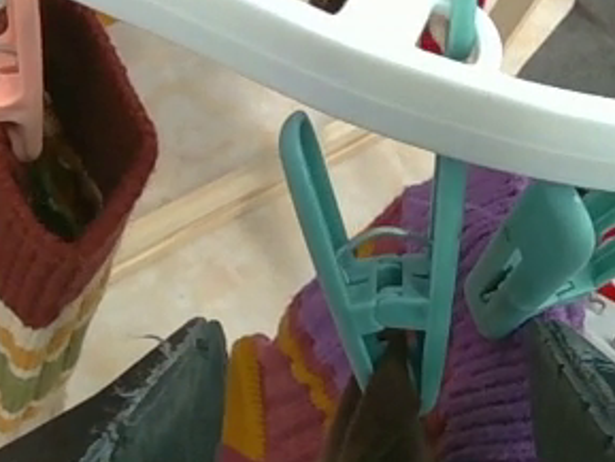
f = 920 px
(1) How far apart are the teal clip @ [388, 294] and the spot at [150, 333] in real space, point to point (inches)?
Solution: 15.8 inches
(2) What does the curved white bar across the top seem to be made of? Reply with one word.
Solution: Plastic
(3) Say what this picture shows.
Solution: It shows a white hanging rack with teal and pink clips, colourful knitted items around it, and my gripper fingers reaching in from below.
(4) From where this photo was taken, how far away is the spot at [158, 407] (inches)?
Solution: 4.2 inches
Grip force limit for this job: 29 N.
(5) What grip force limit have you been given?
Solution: My grip force limit is 29 N.
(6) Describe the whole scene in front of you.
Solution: A curved white bar crosses the top of the view, with teal clips and a pink clip hanging from it. A knitted item with a dark red cuff hangs at the left, and purple and striped knitted fabric is at the centre and right. My dark gripper fingers show at the lower edges, above a pale surface.
